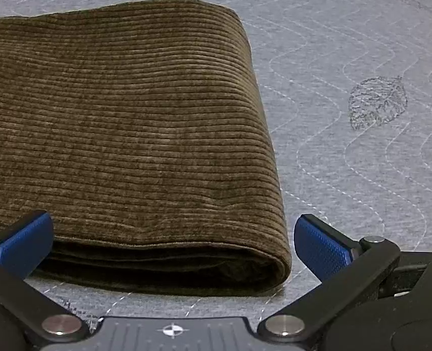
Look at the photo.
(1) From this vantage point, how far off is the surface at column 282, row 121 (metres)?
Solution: ~0.383 m
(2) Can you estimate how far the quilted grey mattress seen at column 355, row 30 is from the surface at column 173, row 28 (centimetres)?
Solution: ~36.7 cm
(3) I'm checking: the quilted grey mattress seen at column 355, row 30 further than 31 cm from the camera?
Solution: yes
